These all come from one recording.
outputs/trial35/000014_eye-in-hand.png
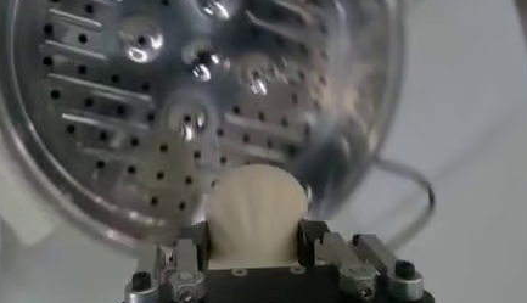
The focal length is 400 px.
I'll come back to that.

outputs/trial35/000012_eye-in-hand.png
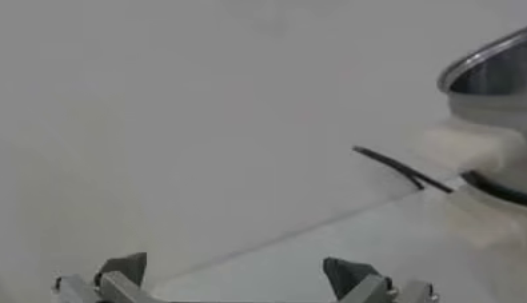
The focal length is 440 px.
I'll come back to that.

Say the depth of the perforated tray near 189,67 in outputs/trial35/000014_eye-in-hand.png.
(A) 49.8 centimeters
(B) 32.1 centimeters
B
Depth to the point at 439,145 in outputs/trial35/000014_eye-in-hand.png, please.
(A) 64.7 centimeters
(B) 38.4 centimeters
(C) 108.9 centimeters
A
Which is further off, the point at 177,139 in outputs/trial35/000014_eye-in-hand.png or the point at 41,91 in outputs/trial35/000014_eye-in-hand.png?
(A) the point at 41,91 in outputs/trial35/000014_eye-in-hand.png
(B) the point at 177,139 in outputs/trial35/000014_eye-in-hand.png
B
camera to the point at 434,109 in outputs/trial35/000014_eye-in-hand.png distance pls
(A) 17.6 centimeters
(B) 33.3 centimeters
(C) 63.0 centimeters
C
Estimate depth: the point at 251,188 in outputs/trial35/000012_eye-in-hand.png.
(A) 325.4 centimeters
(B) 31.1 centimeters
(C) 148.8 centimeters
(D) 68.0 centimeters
D
